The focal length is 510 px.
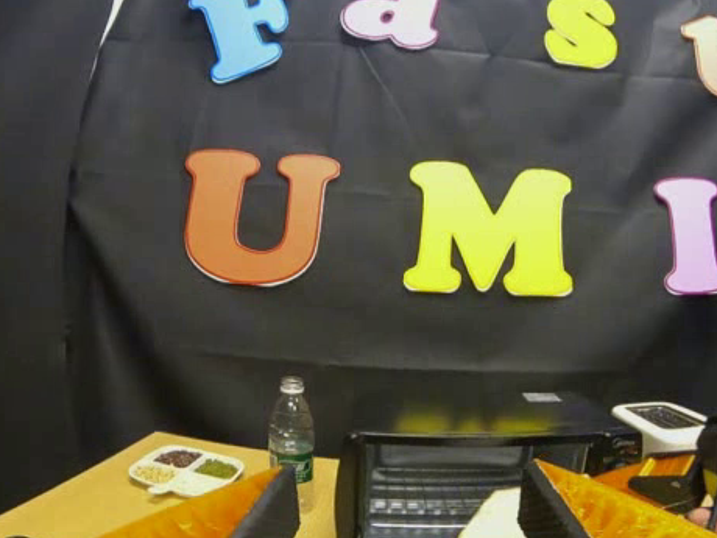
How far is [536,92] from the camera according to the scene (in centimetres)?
95.8

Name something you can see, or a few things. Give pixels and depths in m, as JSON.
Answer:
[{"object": "electric oven", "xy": [468, 471], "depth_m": 0.670}]

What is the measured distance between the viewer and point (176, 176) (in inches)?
38.03

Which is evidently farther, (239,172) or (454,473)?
(239,172)

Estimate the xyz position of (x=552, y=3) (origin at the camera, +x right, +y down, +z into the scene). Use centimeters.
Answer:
(43.7, -71.4, 95.5)

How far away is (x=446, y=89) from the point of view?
3.217ft

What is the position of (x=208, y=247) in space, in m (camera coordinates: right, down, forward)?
(-0.301, -0.047, 0.960)

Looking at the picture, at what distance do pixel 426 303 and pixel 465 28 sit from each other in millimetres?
703

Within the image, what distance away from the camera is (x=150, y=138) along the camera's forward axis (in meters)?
0.965

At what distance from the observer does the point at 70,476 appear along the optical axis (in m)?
0.865

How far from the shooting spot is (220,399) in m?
0.935

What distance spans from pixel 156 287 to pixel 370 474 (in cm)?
63.3

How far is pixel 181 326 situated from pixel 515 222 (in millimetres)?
705

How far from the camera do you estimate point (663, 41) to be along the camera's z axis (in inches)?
35.48

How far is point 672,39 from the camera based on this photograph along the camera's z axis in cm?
89.6

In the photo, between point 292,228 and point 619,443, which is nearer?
point 619,443

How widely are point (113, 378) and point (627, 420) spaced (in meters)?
0.956

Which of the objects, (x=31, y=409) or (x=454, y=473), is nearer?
(x=454, y=473)
